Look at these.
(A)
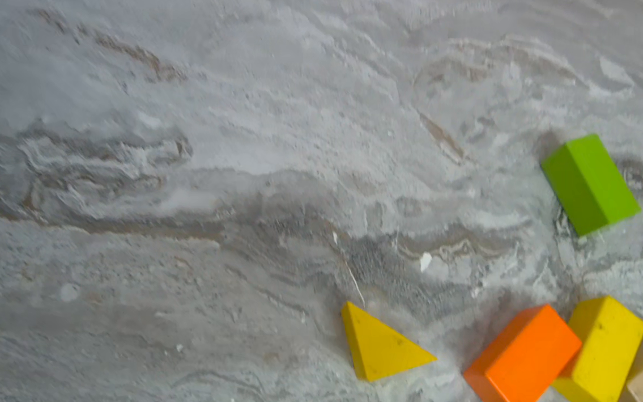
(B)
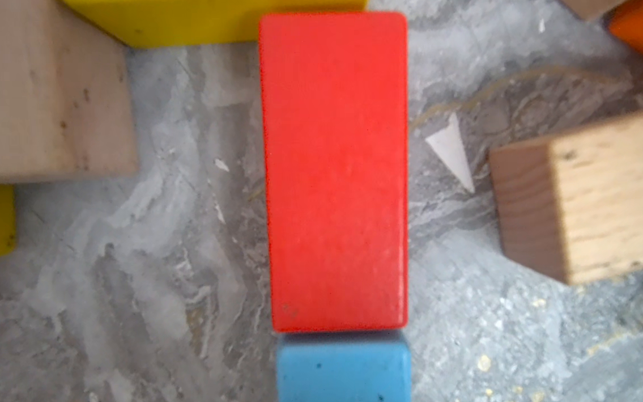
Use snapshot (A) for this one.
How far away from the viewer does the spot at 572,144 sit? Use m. 0.255m
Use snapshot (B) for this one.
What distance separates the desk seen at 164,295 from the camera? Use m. 0.102m
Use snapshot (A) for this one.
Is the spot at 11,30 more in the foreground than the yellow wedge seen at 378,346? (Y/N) N
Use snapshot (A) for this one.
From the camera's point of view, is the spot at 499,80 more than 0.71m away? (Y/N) N
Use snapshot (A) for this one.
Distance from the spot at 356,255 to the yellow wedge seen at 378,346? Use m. 0.061m
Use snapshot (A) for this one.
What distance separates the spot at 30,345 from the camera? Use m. 0.210m
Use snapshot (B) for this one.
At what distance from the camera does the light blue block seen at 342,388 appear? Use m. 0.076m
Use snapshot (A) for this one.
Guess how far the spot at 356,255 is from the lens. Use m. 0.242m
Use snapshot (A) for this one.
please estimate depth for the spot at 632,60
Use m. 0.331m
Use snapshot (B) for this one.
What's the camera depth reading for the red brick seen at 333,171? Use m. 0.074m
